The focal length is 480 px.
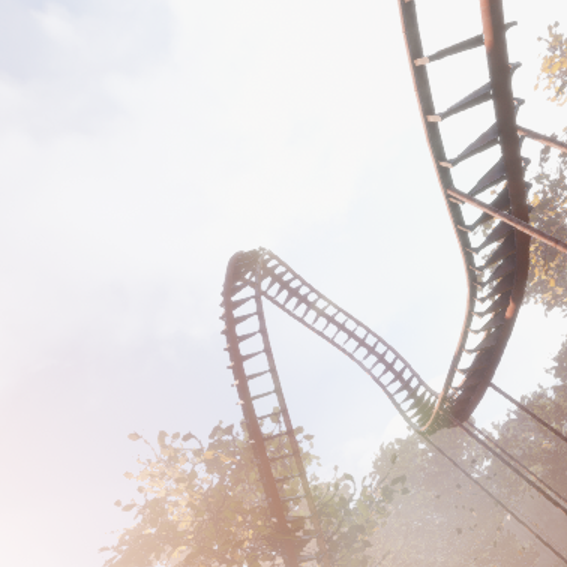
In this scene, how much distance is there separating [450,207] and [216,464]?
19720 millimetres

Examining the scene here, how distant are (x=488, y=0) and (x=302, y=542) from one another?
19211mm

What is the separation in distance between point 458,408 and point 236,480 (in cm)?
1291

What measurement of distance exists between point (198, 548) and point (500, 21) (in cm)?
2082

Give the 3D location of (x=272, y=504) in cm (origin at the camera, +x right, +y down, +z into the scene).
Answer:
(-42, 985, 2051)

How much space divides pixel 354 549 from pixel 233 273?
50.2 ft

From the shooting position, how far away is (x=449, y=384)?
1582 cm

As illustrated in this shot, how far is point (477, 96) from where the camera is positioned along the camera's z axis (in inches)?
346

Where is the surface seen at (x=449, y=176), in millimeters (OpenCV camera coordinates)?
(3510, -2192, 9941)

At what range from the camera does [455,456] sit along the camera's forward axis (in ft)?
223

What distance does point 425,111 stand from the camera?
9099mm

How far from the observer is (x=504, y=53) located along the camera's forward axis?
8.33 m

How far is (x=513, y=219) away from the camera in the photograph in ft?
29.5

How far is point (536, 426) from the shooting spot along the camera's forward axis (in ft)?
238

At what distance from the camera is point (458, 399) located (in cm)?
1641

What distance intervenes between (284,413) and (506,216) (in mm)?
13588

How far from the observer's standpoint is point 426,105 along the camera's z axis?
9.08 m

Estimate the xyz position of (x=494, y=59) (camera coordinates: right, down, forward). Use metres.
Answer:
(3.71, -3.85, 8.40)
